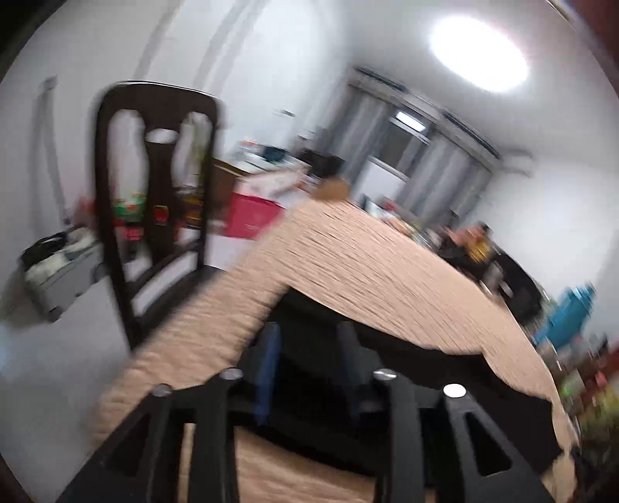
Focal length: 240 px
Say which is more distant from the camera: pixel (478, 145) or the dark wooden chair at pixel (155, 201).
pixel (478, 145)
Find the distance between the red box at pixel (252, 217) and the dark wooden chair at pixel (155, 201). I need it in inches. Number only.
52.0
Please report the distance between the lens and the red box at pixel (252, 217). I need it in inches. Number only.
68.1
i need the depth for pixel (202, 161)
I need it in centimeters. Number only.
55.6
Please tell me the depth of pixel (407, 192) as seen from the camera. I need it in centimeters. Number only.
394.5
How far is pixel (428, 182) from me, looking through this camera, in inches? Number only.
148.5
